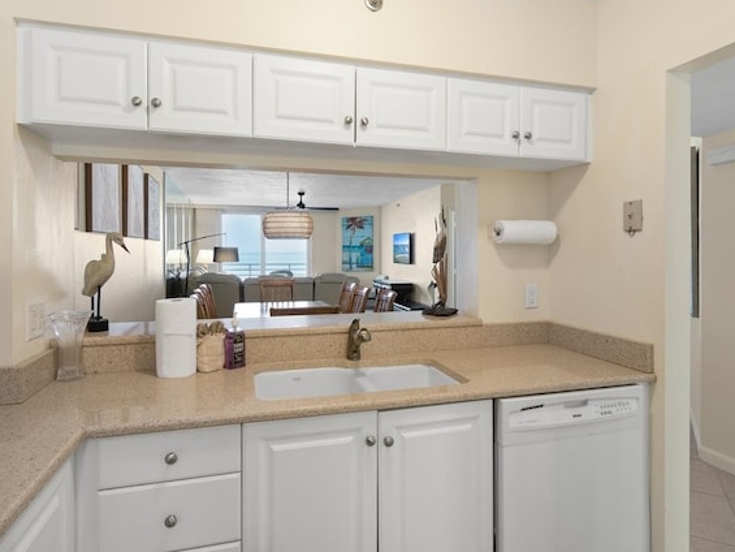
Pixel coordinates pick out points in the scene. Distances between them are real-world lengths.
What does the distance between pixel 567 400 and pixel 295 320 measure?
4.31 feet

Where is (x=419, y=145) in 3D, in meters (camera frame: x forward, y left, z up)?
(1.79, -0.20, 0.50)

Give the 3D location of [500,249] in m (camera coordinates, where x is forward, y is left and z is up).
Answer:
(2.25, -0.65, 0.13)

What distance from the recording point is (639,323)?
1.77 meters

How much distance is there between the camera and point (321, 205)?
31.8ft

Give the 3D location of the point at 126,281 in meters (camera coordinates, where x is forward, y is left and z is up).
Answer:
(3.61, 1.85, -0.05)

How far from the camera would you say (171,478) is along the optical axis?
4.20 feet

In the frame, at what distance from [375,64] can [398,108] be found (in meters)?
0.18

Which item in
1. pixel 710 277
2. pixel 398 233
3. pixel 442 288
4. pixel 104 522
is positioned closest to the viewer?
pixel 104 522

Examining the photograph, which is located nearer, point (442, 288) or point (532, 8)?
point (532, 8)

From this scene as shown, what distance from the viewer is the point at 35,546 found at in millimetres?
1007

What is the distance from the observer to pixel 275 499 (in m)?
1.35

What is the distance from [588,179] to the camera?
202 centimetres

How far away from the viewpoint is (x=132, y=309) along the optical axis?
3796mm

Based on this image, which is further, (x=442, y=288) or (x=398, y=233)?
(x=398, y=233)

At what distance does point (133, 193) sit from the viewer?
3.61 m

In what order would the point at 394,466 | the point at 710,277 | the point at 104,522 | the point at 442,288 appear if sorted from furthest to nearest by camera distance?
1. the point at 710,277
2. the point at 442,288
3. the point at 394,466
4. the point at 104,522

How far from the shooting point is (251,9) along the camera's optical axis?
162 centimetres

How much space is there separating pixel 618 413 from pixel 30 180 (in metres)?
2.18

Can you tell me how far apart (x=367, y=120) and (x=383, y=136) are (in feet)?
0.26

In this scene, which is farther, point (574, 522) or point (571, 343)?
point (571, 343)

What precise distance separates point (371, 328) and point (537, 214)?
1016mm

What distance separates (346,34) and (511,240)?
111 cm
